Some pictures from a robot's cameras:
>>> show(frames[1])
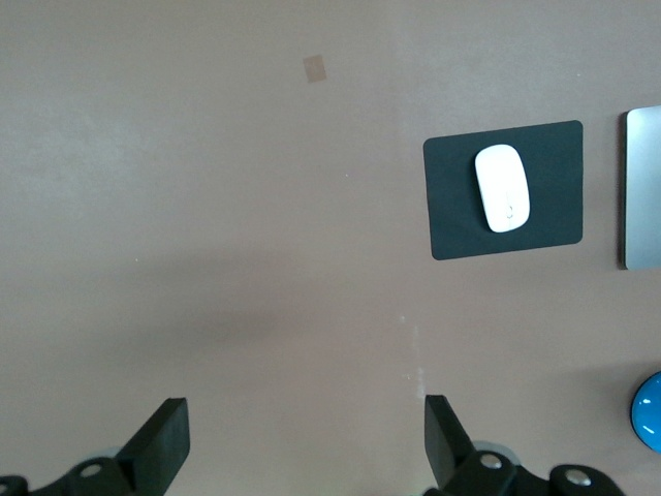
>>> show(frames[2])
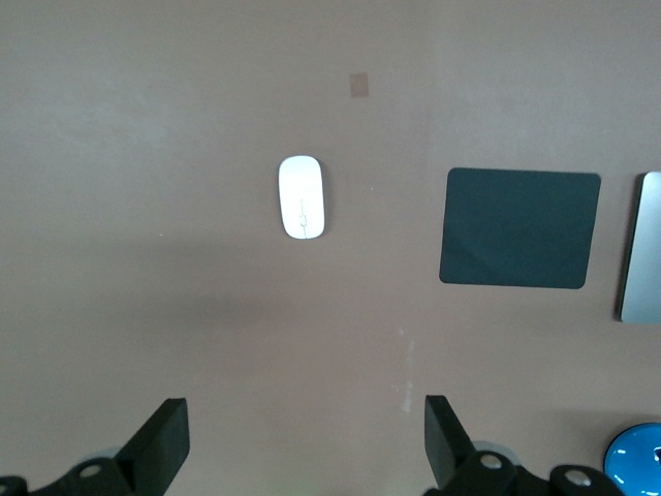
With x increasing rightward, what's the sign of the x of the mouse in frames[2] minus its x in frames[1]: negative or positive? negative
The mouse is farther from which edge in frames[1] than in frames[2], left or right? left
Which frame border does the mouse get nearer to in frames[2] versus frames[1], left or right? left
